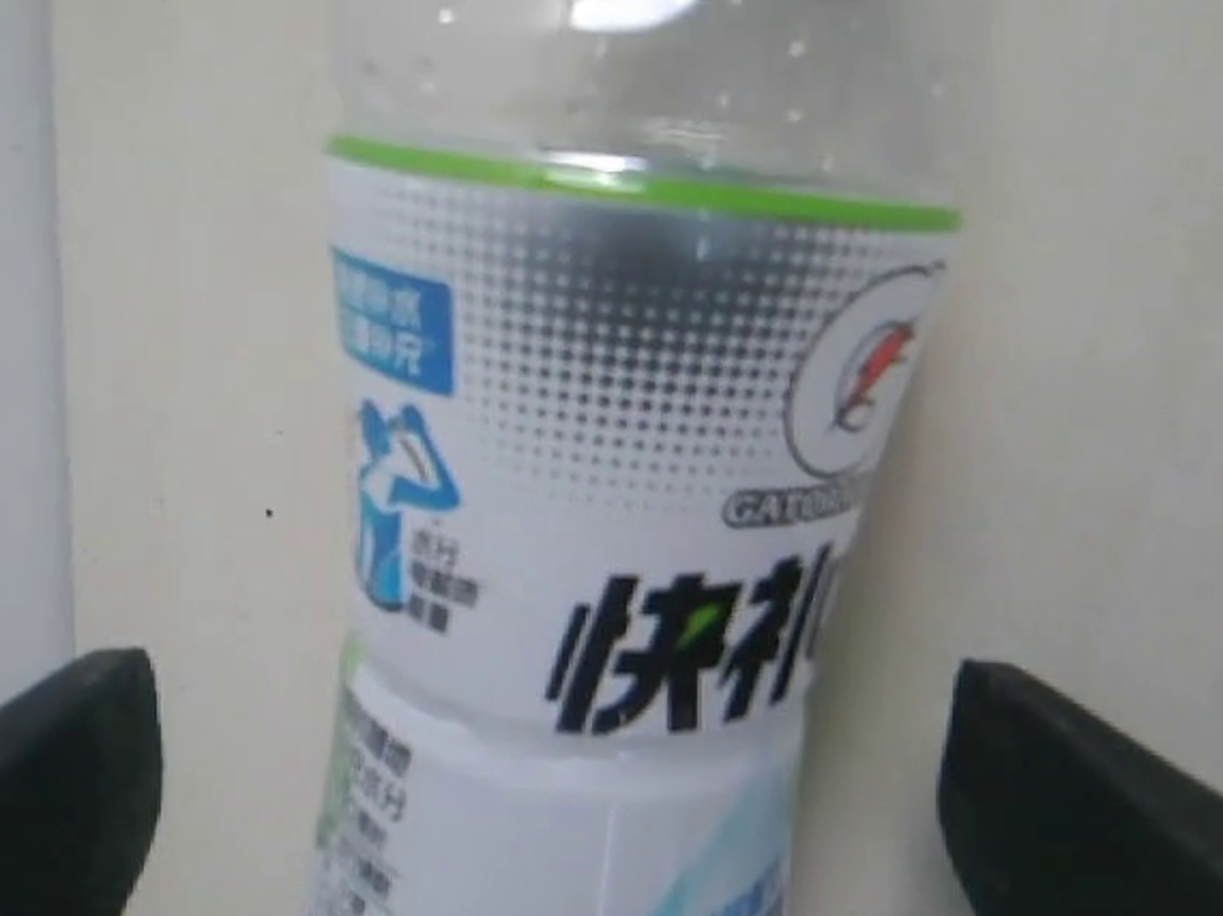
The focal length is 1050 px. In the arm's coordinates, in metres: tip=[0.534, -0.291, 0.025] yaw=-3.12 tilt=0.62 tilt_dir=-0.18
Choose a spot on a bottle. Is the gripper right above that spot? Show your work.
Bottle: at (646, 219)
Where the gripper would land: (568, 730)
Offset right in the image: about 0.015 m
Offset up in the image: about 0.058 m
Image right, in the arm's axes = (cos(yaw), sin(yaw)) = (cos(-3.12), sin(-3.12)) = (-1.000, -0.022)
Image up, in the arm's axes = (-sin(yaw), cos(yaw)) = (0.022, -1.000)
Move = offset right * image right + offset up * image up = 0.015 * (-1.000, -0.022) + 0.058 * (0.022, -1.000) = (-0.014, -0.058) m
Goal = tip + move = (0.534, -0.291) + (-0.014, -0.058) = (0.520, -0.349) m
Length of the move = sqrt((-0.014)^2 + (-0.058)^2) = 0.060 m
Lined up (within 0.02 m)? 0.060 >= 0.02, so no
